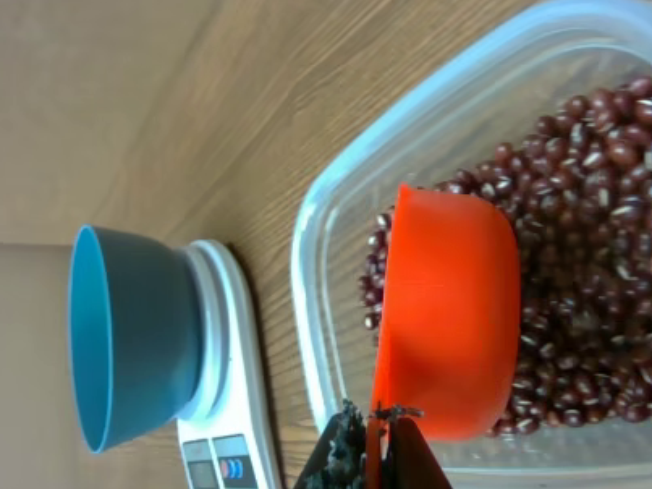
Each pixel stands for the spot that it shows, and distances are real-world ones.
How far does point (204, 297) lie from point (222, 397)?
77mm

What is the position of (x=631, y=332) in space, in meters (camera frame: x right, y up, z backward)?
(0.086, -0.025, -0.139)

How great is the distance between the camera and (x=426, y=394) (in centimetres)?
11.4

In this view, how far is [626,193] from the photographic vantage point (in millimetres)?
134

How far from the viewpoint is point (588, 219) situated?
0.14 metres

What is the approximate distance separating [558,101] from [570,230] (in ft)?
0.12

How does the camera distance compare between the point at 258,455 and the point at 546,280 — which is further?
the point at 258,455

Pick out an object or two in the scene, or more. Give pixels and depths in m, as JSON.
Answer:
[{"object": "orange scoop", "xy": [448, 308], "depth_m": 0.115}]

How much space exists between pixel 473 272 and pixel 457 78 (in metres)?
0.06

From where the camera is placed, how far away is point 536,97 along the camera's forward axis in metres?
0.14

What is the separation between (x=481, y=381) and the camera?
0.379 ft

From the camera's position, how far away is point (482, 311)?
0.12 metres

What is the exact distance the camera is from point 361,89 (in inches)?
11.76

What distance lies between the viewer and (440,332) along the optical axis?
0.374ft

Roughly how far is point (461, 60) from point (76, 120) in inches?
24.52

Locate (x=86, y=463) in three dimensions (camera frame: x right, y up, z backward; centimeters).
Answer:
(-42.6, -39.4, -98.8)

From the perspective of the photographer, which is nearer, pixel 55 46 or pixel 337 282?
pixel 337 282

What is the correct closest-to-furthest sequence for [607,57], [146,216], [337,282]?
1. [607,57]
2. [337,282]
3. [146,216]
